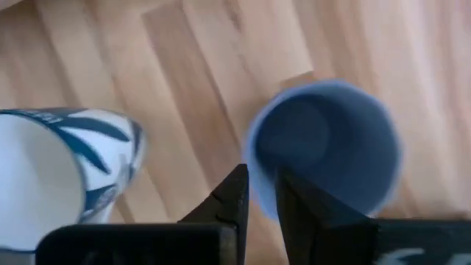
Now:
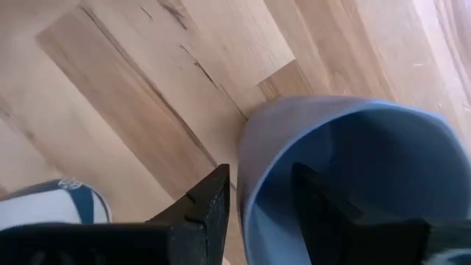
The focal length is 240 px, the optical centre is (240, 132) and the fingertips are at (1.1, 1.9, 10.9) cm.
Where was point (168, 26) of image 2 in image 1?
[229, 28]
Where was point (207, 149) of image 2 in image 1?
[231, 120]
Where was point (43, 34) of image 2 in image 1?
[146, 14]
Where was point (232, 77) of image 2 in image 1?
[263, 72]
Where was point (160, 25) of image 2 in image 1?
[224, 26]
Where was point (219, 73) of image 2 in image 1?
[255, 67]
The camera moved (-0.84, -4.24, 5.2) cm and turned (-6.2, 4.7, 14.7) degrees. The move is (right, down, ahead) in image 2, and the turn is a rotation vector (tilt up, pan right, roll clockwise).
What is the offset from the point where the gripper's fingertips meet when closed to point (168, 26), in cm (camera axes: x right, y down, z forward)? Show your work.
In image 1: (229, 28)
Lens distortion: small
Without the rotation = (229, 28) rotated by (6.2, -4.7, -14.7) degrees = (177, 4)
Parallax in y = 4 - 26 = -22 px
Pixels from centre = 4 - 132 = -128 px
Depth = (focal length * move down - pixels from centre * move ahead) / parallax = (240 * (-4.24) - (-128) * 5.2) / (-22) = (-1017.6 - (-665.6)) / (-22) = -352 / (-22) = 16.0 cm
Right of the camera = (x - centre x) * depth / focal length = (168 - 240) * 16.0 / 240 = -4.8 cm
Down from the camera = (y - centre y) * depth / focal length = (26 - 132) * 16.0 / 240 = -7.1 cm
Offset = (right, down, depth) - fingertips = (-4.8, -7.1, 16.0) - (1.1, 1.9, 10.9) = (-5.9, -9.0, 5.1) cm
Between the fingers? no
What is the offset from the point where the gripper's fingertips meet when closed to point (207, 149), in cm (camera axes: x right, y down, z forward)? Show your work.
In image 1: (231, 120)
Lens distortion: small
Without the rotation = (231, 120) rotated by (6.2, -4.7, -14.7) degrees = (205, 99)
Parallax in y = 99 - 149 = -50 px
Pixels from centre = 99 - 132 = -33 px
Depth = (focal length * move down - pixels from centre * move ahead) / parallax = (240 * (-4.24) - (-33) * 5.2) / (-50) = (-1017.6 - (-171.6)) / (-50) = -846 / (-50) = 16.9 cm
Right of the camera = (x - centre x) * depth / focal length = (207 - 240) * 16.9 / 240 = -2.3 cm
Down from the camera = (y - centre y) * depth / focal length = (149 - 132) * 16.9 / 240 = 1.2 cm
Offset = (right, down, depth) - fingertips = (-2.3, 1.2, 16.9) - (1.1, 1.9, 10.9) = (-3.4, -0.7, 6.0) cm
Between the fingers? no
